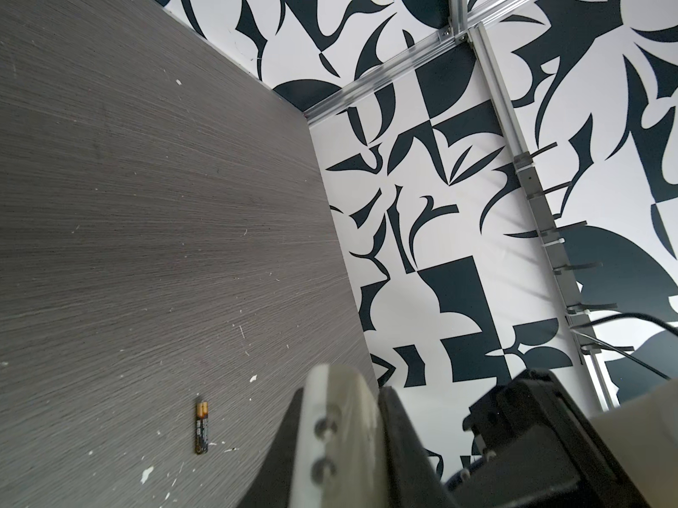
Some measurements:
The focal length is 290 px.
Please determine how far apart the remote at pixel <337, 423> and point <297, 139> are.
It comes to 67.9cm.
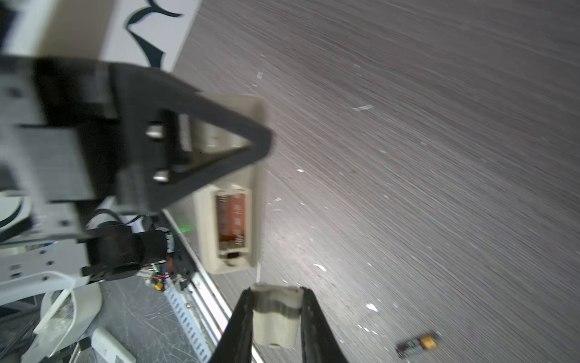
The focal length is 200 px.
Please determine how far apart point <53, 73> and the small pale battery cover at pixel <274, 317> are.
It comes to 13.0cm.
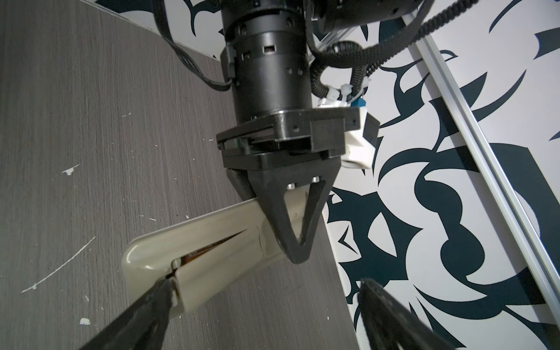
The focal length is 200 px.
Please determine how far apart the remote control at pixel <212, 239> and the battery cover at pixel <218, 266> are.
It comes to 1.6cm.
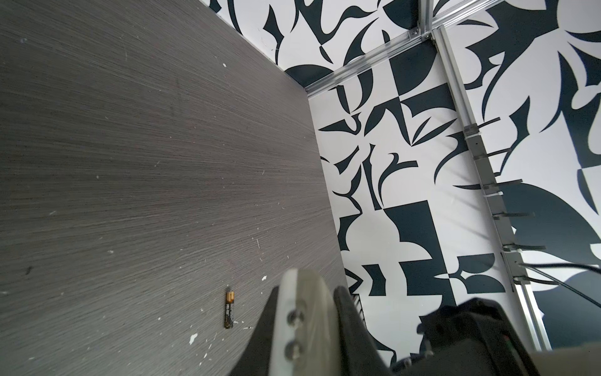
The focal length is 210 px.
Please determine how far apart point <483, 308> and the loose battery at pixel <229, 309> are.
It comes to 29.3cm.
